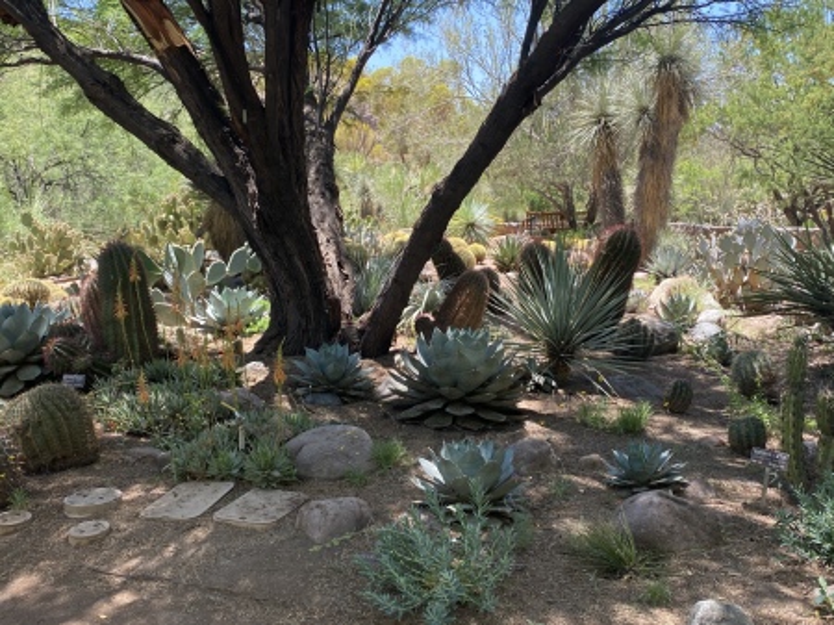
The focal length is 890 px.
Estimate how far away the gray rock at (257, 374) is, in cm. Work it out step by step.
Edge pixels: (242, 374), (269, 374)
Real size ≈ 22.8 cm
Apparent size = 269 - 242 = 27 px
Depth = focal length * real size / apparent size = 890 * 22.8 / 27 = 751.6 cm
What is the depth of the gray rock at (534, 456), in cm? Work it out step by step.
Edge pixels: (513, 456), (556, 456)
Real size ≈ 25.9 cm
Apparent size = 556 - 513 = 43 px
Depth = focal length * real size / apparent size = 890 * 25.9 / 43 = 536.1 cm
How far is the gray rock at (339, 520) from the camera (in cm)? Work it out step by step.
Edge pixels: (298, 528), (368, 504)
Real size ≈ 36.1 cm
Apparent size = sqrt((368 - 298)^2 + (528 - 504)^2) = 74 px
Depth = focal length * real size / apparent size = 890 * 36.1 / 74 = 434.2 cm
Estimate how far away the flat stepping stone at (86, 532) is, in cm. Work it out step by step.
Edge pixels: (66, 538), (110, 523)
Real size ≈ 22.5 cm
Apparent size = sqrt((110 - 66)^2 + (538 - 523)^2) = 46 px
Depth = focal length * real size / apparent size = 890 * 22.5 / 46 = 435.3 cm
